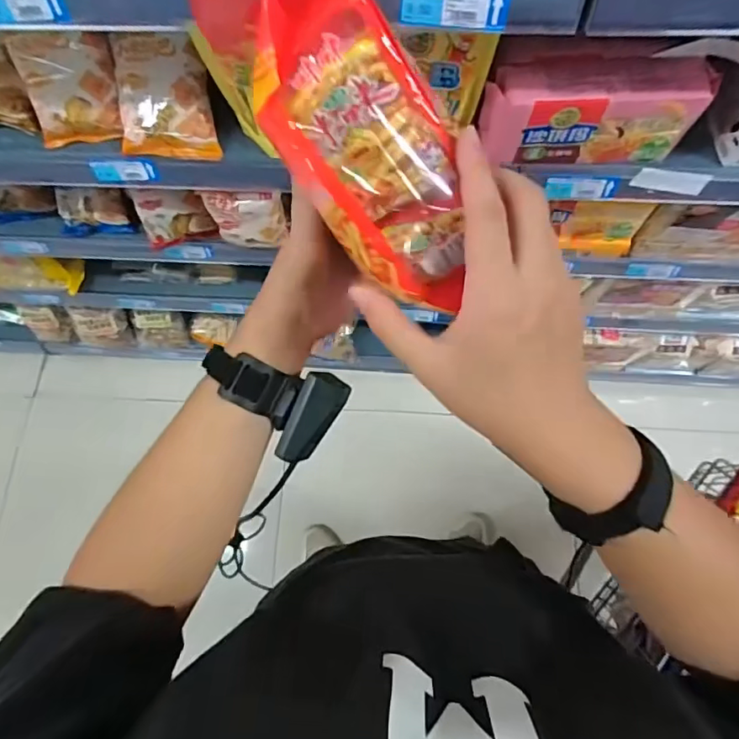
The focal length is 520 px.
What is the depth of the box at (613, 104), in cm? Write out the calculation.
Opposite edges: (480, 109), (707, 109)
Actual size ~ 29.0 cm
Size in pixels = 707 - 480 = 227 px
Depth = focal length * actual size / size in pixels = 520 * 29.0 / 227 = 66.4 cm
